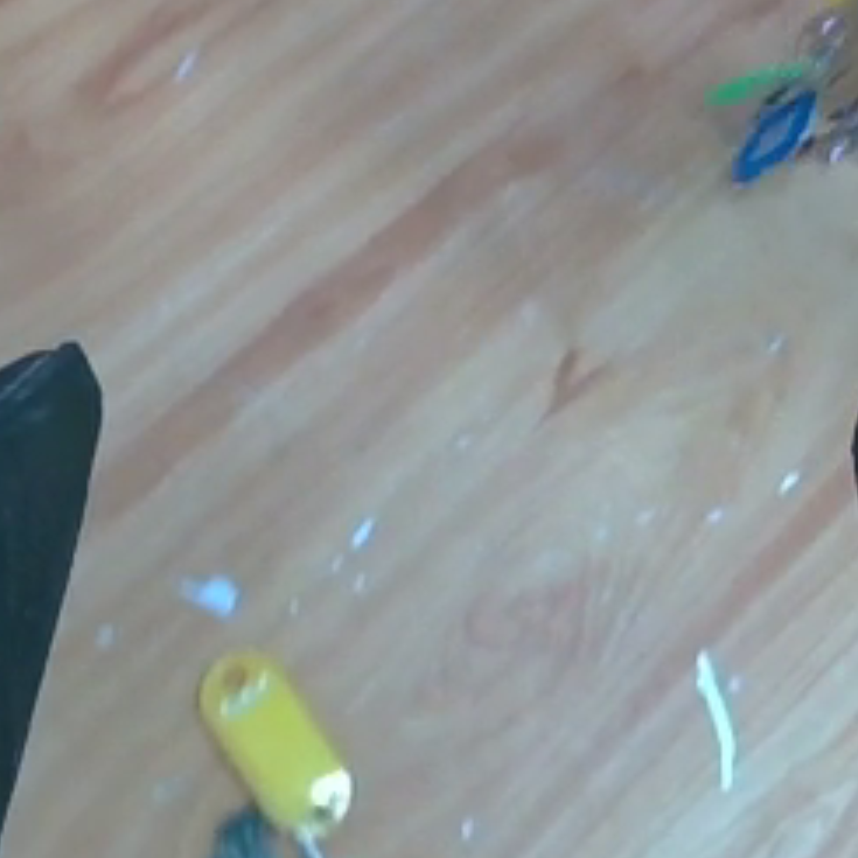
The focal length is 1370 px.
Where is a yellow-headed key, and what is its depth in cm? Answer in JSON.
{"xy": [260, 723], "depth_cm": 33.9}
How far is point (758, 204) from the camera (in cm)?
43.7
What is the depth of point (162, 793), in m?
0.330
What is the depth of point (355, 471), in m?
0.374
